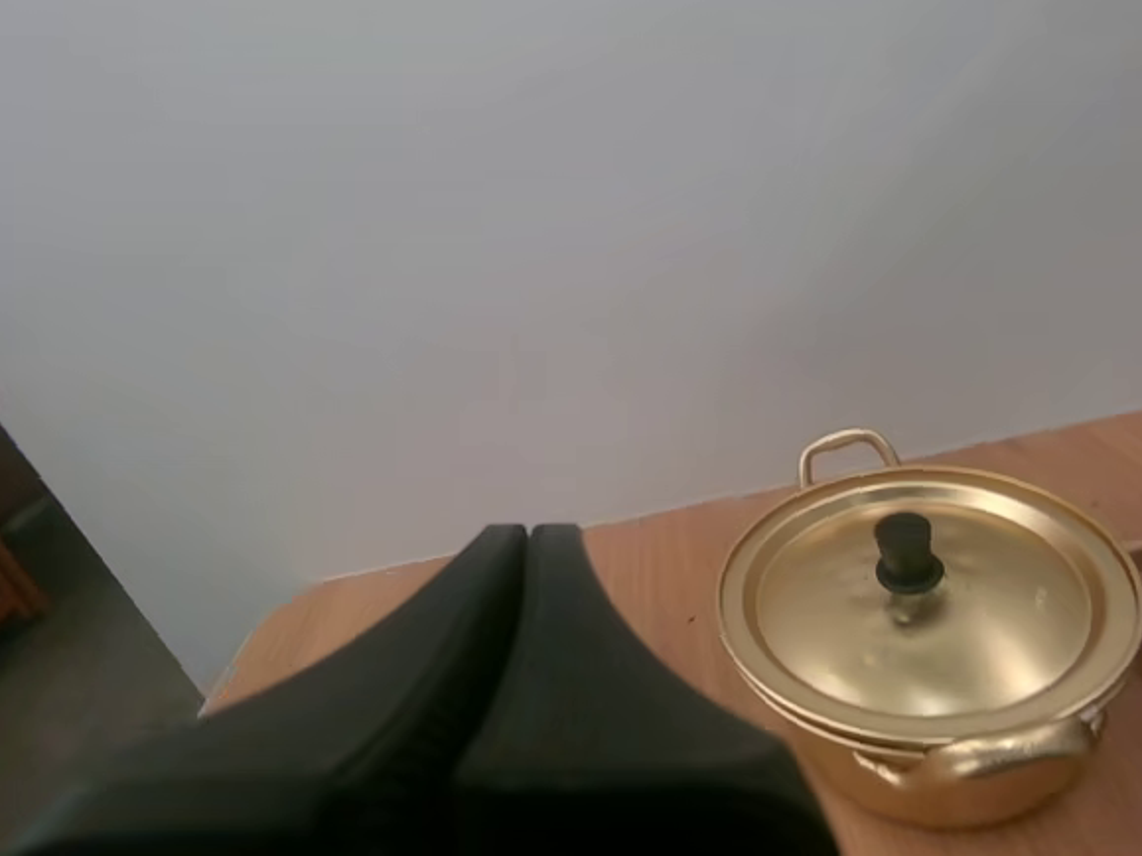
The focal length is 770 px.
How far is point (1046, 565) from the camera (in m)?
0.322
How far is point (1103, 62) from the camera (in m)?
0.432
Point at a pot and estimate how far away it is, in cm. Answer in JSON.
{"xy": [937, 620], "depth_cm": 30.5}
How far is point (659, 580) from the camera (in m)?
0.492
